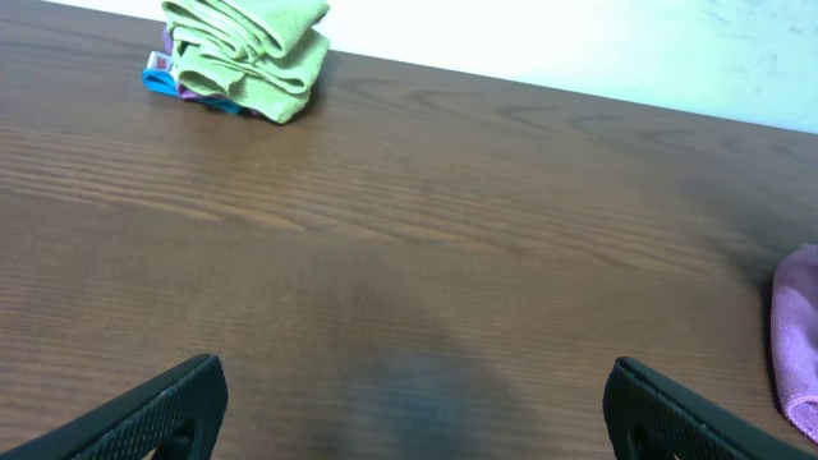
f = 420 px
Operator: From the wrist camera's point of view, how high or low is the green cloth at (251, 49) relative to the gripper's aim (mm)? A rough figure will do. Positive means down.
Robot: -56
Operator: Would the gripper still be short of the purple cloth at (794, 336) after advancing 300 mm in the direction it points?
Robot: no
Operator: The purple cloth at (794, 336), relative to the gripper: left side or right side?
Robot: right
Operator: In the direction the gripper is pointing, how far off is the green cloth at (251, 49) (mm)? A rough figure will do.
Robot: 325
Operator: Based on this wrist cam shot, is the green cloth at (251, 49) left of where the TCP is now?
Robot: yes
